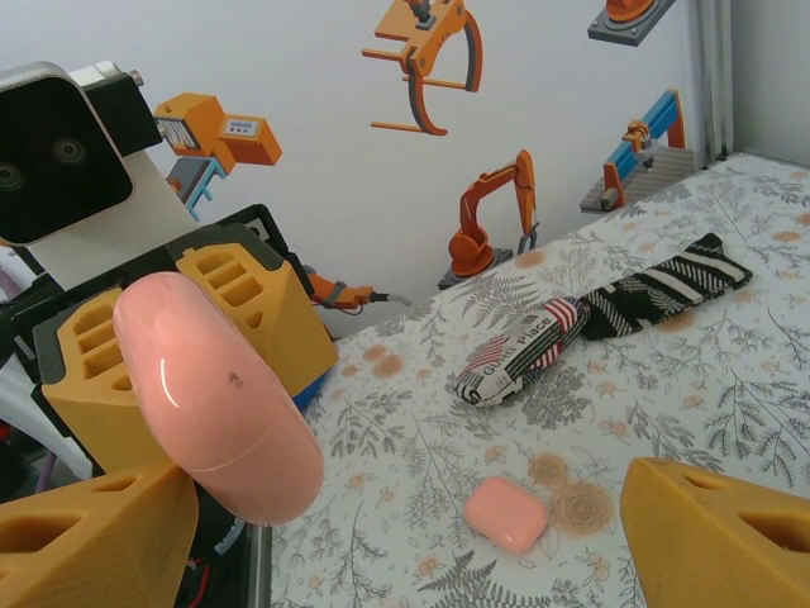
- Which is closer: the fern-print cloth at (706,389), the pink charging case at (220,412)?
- the pink charging case
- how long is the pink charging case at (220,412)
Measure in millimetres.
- 60 millimetres
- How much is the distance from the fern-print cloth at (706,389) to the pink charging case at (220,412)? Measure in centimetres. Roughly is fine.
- 43 centimetres
